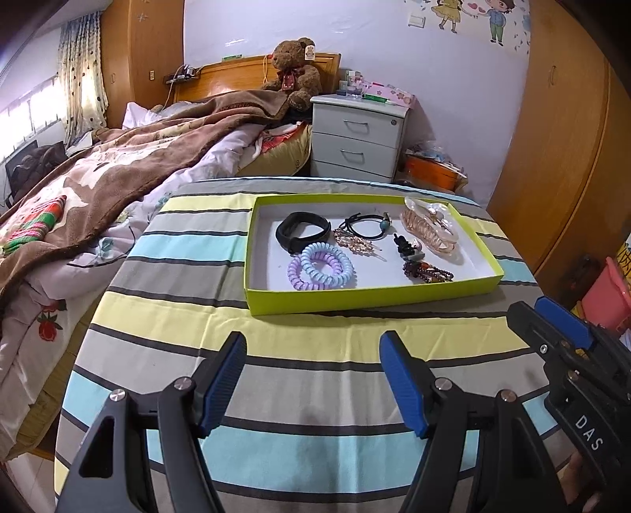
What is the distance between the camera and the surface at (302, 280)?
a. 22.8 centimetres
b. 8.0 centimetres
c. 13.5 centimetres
a. 22.8 centimetres

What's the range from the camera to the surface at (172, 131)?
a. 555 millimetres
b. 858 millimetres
b. 858 millimetres

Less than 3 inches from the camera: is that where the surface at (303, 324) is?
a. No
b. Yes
a. No

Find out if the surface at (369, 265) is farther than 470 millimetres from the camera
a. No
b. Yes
a. No

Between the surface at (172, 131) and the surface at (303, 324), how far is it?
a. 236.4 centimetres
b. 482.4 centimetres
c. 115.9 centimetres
c. 115.9 centimetres

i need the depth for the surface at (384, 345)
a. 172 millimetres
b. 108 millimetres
b. 108 millimetres

